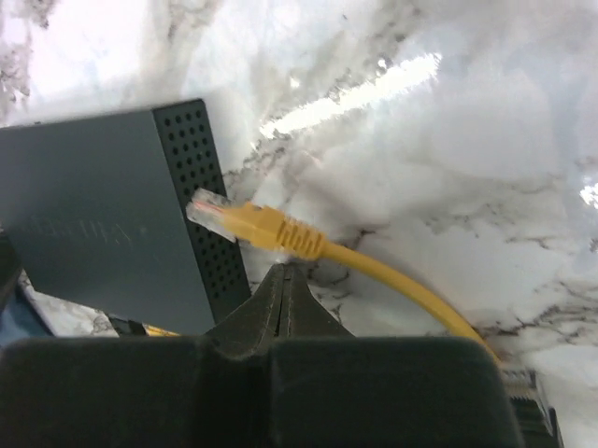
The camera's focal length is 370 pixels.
extra depth of pixel column 389, row 246 over pixel column 462, row 162 (cm): 2.2
extra depth of pixel column 273, row 180 over the loose yellow plug at pixel column 248, row 225 (cm): 2.7
extra depth of pixel column 87, row 243 over pixel column 521, row 106 (cm): 8.1
lens-to-pixel column 350, row 140 distance (cm): 11.7
lens-to-pixel column 253, row 228 distance (cm): 11.1
